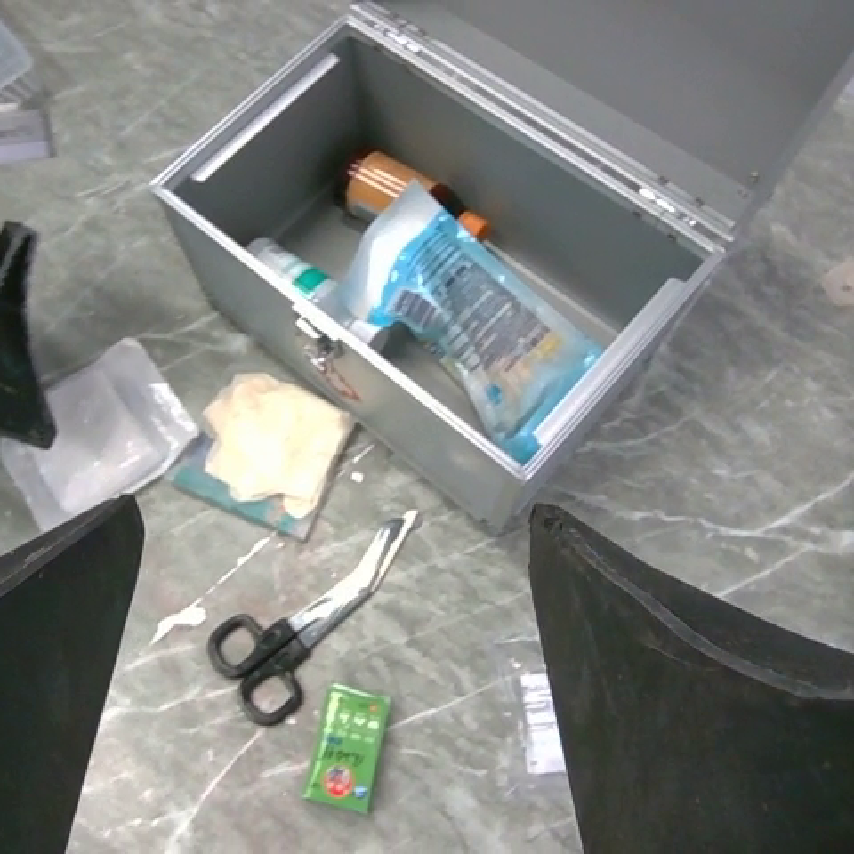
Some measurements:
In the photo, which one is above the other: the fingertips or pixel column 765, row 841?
the fingertips
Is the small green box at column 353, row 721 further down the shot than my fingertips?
yes
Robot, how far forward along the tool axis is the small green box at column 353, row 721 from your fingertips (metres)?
approx. 0.059m
